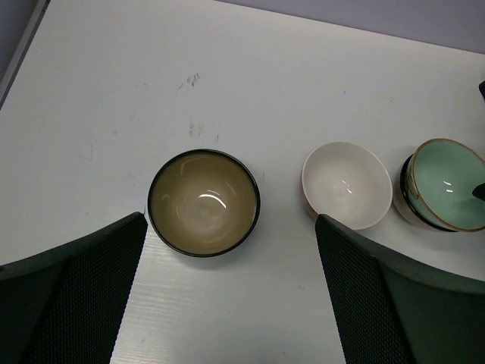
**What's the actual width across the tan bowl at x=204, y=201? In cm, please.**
12.2 centimeters

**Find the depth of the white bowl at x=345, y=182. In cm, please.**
41.1 centimeters

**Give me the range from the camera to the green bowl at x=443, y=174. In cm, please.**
40.2 centimeters

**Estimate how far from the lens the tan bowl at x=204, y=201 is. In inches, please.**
14.9 inches

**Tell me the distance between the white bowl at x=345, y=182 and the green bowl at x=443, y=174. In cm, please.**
13.3 centimeters

